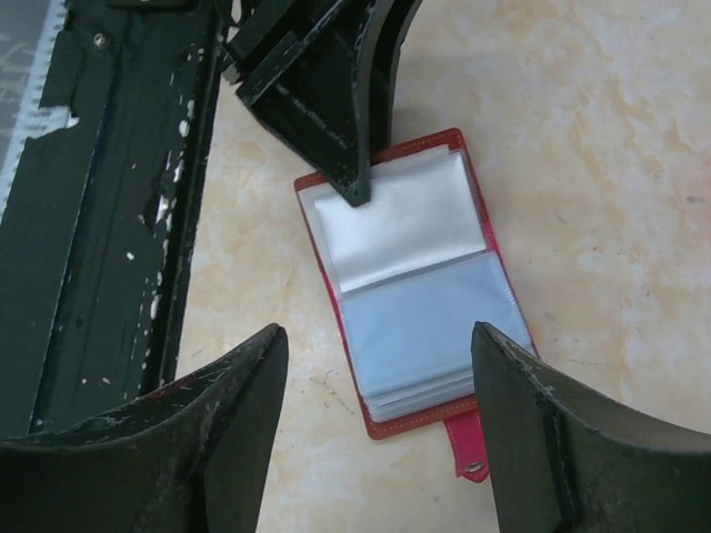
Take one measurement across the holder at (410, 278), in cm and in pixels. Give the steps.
True span ≈ 15.2 cm
Edge pixels: (379, 154), (458, 413)
Span in pixels = √((458 − 379)² + (413 − 154)²) = 271 px
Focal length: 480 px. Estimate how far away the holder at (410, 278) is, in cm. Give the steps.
Depth = focal length × true span ÷ span in pixels = 480 × 15.2 ÷ 271 = 26.9 cm
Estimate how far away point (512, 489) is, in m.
0.10
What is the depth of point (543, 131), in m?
0.31
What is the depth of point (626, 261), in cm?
28.2
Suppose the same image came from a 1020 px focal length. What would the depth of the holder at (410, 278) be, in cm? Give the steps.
Depth = focal length × true span ÷ span in pixels = 1020 × 15.2 ÷ 271 = 57.2 cm
